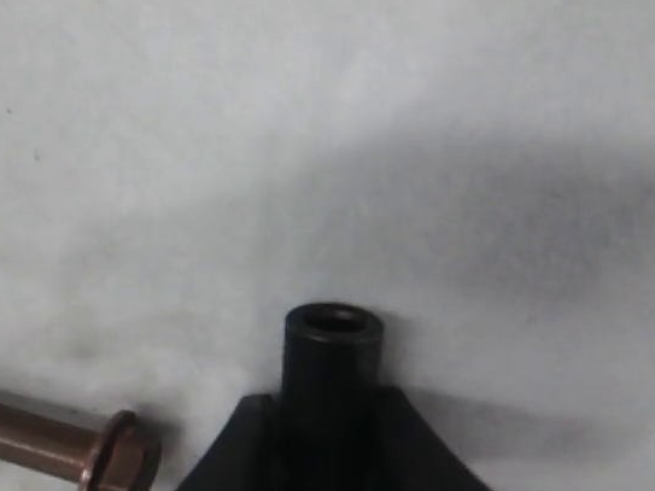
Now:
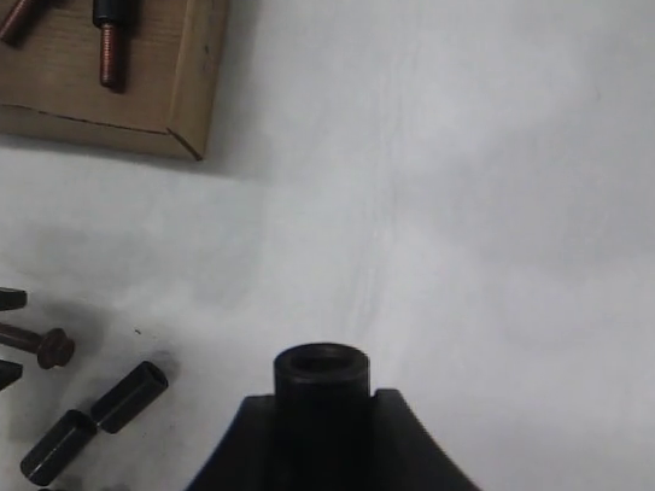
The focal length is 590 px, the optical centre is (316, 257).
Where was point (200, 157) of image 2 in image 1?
out of view
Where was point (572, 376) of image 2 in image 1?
out of view
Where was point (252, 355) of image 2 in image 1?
[647, 457]
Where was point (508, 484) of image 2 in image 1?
out of view
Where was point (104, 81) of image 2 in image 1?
out of view
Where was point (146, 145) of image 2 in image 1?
out of view
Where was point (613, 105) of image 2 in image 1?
out of view
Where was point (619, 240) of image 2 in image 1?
out of view
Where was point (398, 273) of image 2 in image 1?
out of view
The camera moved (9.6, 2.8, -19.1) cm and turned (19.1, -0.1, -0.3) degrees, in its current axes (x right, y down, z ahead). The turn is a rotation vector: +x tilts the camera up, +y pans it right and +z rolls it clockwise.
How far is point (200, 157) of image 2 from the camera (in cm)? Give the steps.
In image 1: out of view, so can't triangulate
Depth ~ 28.9 cm
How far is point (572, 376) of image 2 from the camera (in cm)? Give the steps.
In image 1: out of view, so can't triangulate
Depth ~ 28.1 cm
